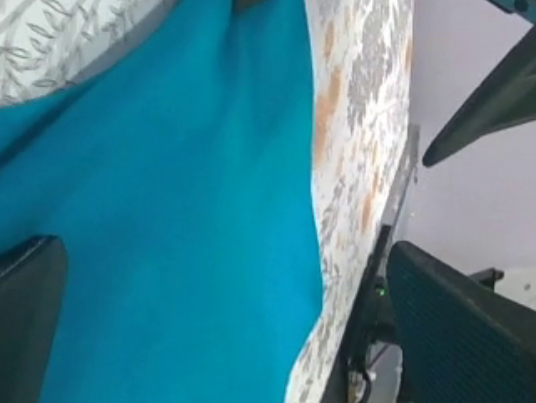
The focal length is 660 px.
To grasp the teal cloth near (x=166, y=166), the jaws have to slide left.
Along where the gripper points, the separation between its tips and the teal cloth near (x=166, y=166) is 4 cm.
